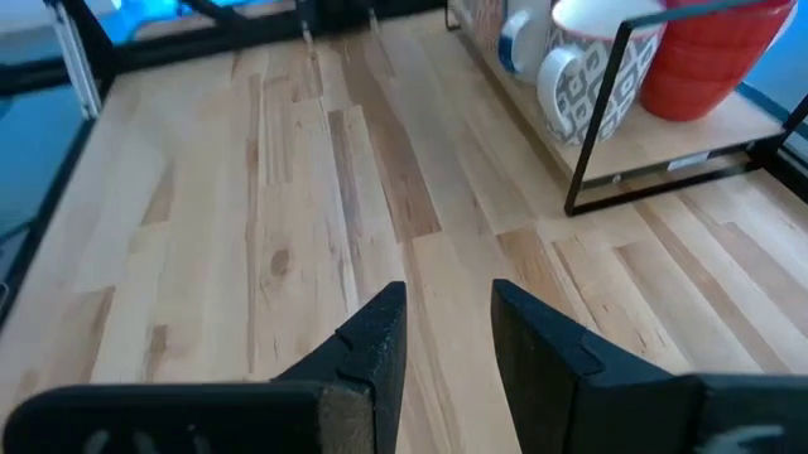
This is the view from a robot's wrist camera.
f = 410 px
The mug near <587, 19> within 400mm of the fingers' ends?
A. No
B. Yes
B. Yes
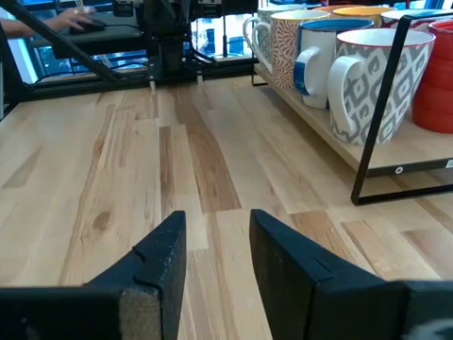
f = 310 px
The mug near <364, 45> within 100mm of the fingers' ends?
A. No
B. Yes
A. No
